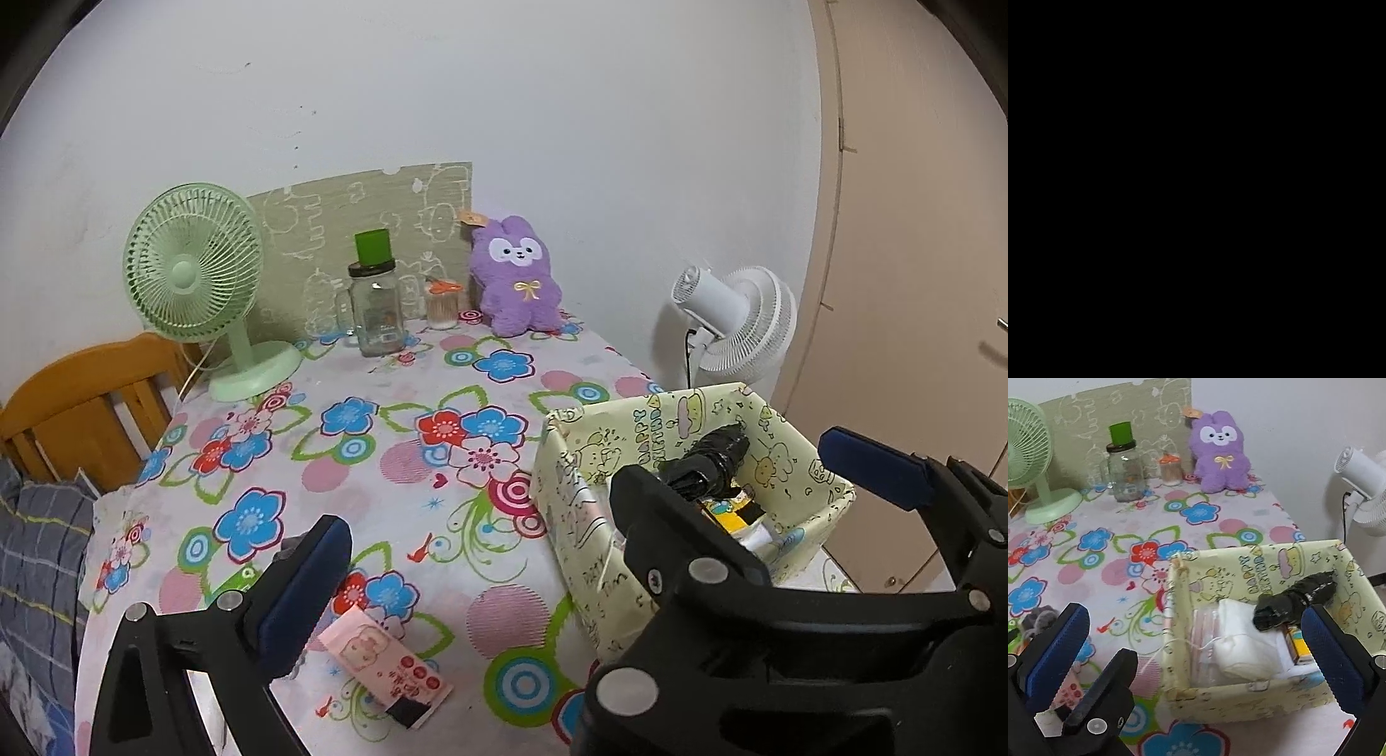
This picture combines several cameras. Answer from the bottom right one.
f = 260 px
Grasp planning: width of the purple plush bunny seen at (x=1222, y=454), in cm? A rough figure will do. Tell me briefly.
Side to side, the width of the purple plush bunny seen at (x=1222, y=454) is about 13cm.
